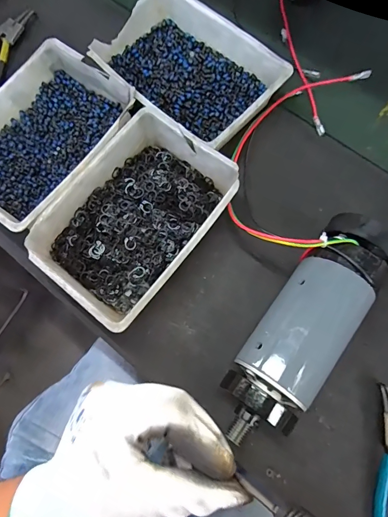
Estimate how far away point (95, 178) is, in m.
0.357
